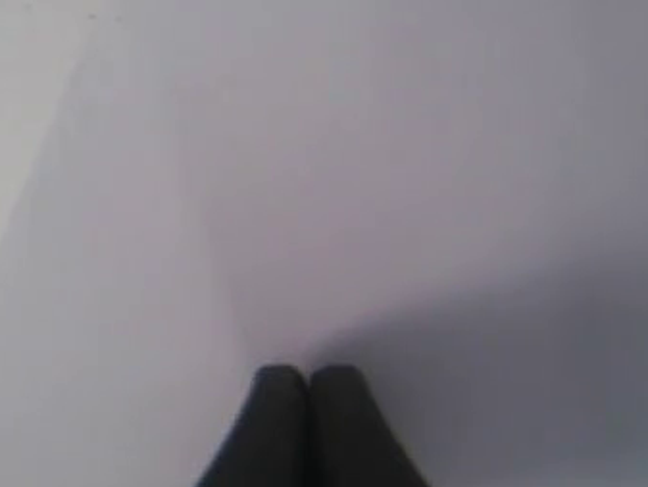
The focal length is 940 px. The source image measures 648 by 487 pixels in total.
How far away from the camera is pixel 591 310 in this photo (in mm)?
120

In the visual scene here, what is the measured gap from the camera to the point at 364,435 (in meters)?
0.10

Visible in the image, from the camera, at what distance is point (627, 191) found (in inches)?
4.62

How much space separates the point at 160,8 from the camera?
0.11 m

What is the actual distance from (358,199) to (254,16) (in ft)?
0.09

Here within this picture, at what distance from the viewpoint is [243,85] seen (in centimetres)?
11.6

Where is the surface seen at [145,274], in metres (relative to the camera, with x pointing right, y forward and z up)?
(-0.023, 0.120, -0.004)

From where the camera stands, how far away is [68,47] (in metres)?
0.12

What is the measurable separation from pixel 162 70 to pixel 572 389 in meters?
0.07

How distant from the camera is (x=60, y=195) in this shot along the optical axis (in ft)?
0.39

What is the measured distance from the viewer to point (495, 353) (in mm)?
121

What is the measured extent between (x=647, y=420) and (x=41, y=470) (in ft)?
0.25

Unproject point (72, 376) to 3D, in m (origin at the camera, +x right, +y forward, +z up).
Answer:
(-0.032, 0.122, -0.017)

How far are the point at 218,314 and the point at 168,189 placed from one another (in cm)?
1.7

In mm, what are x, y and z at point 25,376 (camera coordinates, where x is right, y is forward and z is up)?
(-38, 122, -17)

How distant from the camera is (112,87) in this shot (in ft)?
0.38

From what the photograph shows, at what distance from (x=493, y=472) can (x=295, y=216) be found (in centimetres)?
4.2
